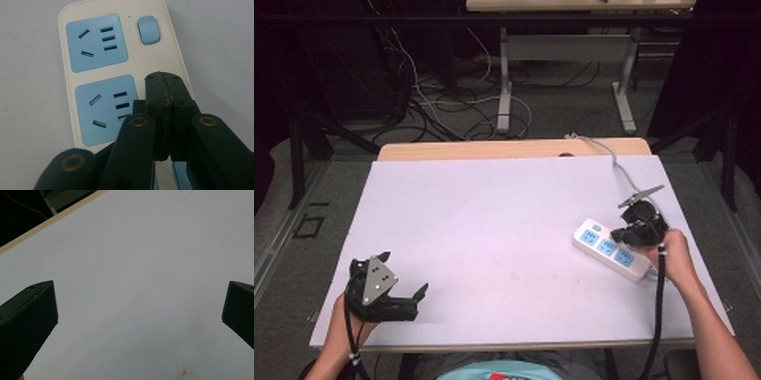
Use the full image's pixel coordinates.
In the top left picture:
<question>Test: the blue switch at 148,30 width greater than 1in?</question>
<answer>No</answer>
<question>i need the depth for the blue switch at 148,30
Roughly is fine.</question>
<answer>About 5in</answer>
